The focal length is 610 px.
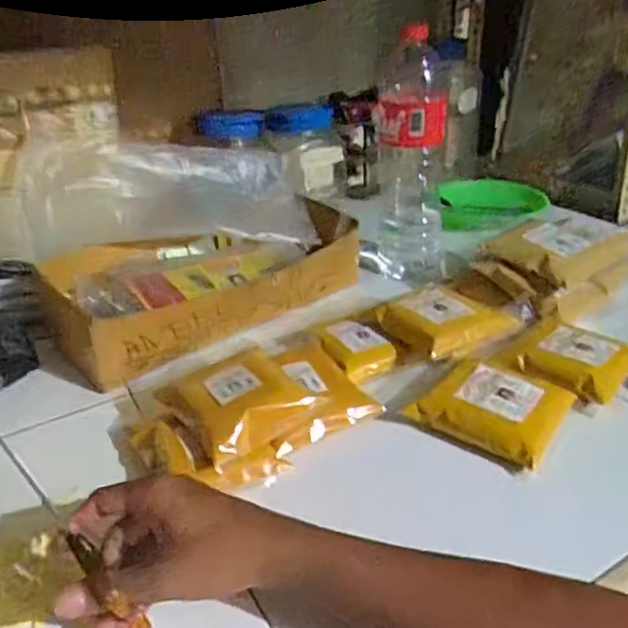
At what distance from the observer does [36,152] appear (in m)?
0.706

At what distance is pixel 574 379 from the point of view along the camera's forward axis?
582mm

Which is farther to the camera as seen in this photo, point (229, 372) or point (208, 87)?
point (208, 87)

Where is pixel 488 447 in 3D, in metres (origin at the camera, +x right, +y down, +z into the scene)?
(0.150, 0.114, 0.522)

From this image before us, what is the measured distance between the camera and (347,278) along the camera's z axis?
0.802 metres

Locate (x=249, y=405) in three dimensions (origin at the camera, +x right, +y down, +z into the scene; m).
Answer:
(-0.053, 0.075, 0.498)

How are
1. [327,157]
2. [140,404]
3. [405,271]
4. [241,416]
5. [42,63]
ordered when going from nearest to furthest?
1. [241,416]
2. [140,404]
3. [42,63]
4. [405,271]
5. [327,157]

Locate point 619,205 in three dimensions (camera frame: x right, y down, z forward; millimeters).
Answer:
(491, -175, 982)

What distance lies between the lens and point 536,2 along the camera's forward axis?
106.8 cm

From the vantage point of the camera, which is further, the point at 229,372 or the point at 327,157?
the point at 327,157

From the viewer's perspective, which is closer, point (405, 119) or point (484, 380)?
point (484, 380)

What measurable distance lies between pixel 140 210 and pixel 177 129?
11.09 inches

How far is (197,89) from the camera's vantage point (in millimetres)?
1008

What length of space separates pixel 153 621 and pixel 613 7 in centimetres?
103.7

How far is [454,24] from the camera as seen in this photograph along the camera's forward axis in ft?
3.667

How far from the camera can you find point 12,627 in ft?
1.308

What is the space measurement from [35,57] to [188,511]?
1.884 ft

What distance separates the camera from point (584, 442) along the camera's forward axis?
1.793 feet

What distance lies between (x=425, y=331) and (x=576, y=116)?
66.1 cm

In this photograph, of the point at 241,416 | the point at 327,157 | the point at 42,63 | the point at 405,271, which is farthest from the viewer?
the point at 327,157

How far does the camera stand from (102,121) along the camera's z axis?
743 millimetres

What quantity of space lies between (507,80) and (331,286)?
2.110 ft

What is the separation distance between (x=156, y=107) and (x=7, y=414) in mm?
571
